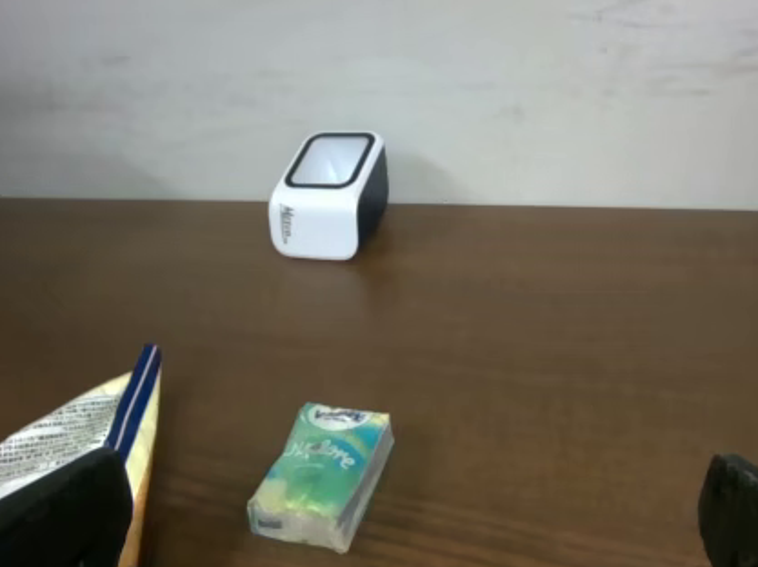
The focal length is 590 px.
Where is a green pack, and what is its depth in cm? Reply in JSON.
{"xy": [306, 504], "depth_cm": 27.6}
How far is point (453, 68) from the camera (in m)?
0.580
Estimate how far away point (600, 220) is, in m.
0.580
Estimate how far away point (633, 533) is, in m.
0.277
